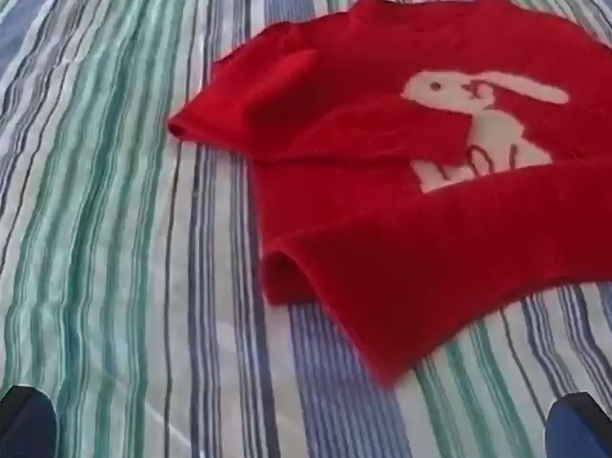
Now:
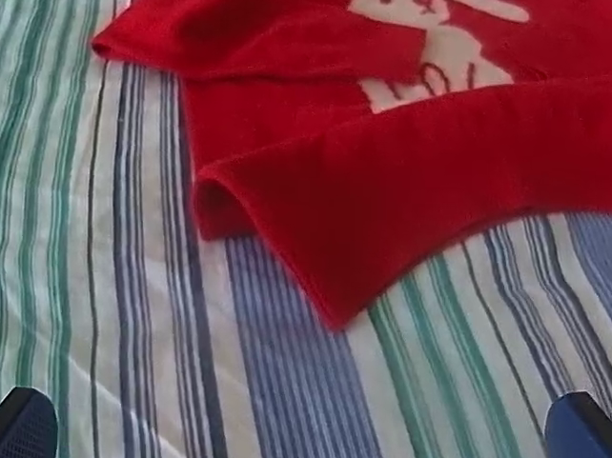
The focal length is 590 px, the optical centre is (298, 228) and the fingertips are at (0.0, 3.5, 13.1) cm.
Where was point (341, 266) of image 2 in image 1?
[393, 330]
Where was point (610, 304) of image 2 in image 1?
out of view
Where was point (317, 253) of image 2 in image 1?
[372, 319]
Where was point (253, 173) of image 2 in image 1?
[315, 247]
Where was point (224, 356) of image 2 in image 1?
[285, 406]
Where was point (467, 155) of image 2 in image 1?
[508, 231]
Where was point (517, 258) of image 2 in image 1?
[550, 322]
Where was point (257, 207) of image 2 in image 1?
[319, 277]
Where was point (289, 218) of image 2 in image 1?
[347, 287]
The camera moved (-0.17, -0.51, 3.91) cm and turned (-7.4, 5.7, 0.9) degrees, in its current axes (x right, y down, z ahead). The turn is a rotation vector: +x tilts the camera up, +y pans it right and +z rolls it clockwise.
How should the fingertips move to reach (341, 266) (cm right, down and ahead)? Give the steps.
Match in image 1: (393, 330)
Lens distortion: too large to triangulate
Estimated depth ≈ 29.9 cm
Right of the camera = (x − centre x) × depth ÷ focal length = (341 − 298) × 29.9 ÷ 590 = 2.2 cm
Down from the camera = (y − centre y) × depth ÷ focal length = (266 − 228) × 29.9 ÷ 590 = 1.9 cm
Offset = (right, down, depth) − fingertips = (2.2, 1.9, 29.9) − (0.0, 3.5, 13.1) = (2.2, -1.6, 16.8) cm
Would closing now pinch that exact spot? no
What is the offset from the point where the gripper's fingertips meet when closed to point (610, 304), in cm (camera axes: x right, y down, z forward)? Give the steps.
Match in image 1: out of view, so can't triangulate
Estimated depth ≈ 30.4 cm
Right of the camera ≈ 18.0 cm
Down from the camera ≈ 4.4 cm
Offset = (right, down, depth) − fingertips = (18.0, 4.4, 30.4) − (0.0, 3.5, 13.1) = (18.0, 0.9, 17.3) cm
Would closing now pinch that exact spot? no
